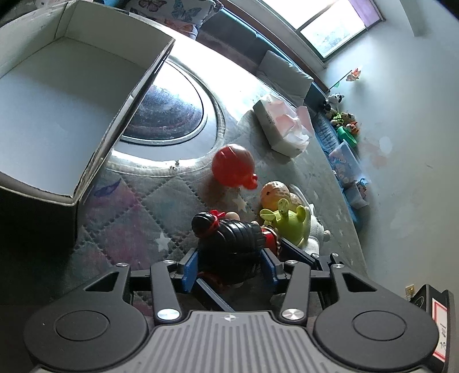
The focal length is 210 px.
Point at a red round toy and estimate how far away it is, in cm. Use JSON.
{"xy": [233, 165], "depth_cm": 22.5}
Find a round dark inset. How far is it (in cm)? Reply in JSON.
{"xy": [166, 114], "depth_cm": 25.5}
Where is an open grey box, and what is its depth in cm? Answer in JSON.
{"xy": [57, 114], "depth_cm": 14.1}
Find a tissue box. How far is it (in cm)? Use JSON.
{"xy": [279, 130], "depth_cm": 37.1}
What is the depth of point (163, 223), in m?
0.182
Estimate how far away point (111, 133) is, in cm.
10.4
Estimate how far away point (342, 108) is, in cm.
211.0
